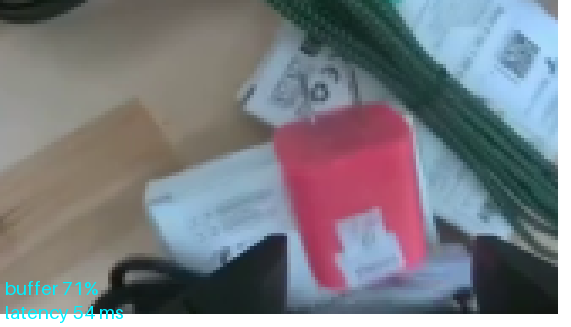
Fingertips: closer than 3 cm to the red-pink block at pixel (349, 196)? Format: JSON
{"answer": true}

